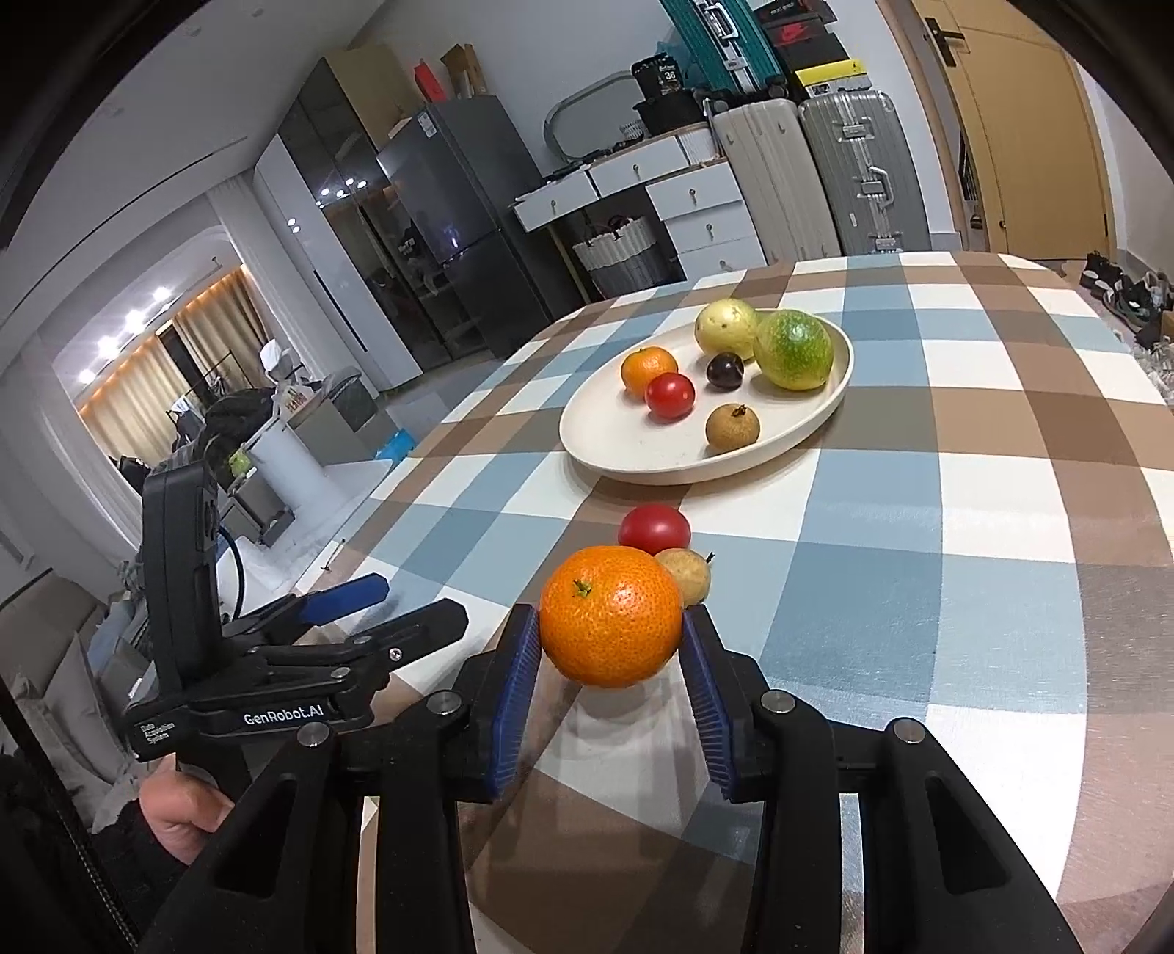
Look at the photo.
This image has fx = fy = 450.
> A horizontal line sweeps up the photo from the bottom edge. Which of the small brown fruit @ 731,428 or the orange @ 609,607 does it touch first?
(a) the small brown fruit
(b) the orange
b
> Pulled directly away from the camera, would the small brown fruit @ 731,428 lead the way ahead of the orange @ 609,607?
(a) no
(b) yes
b
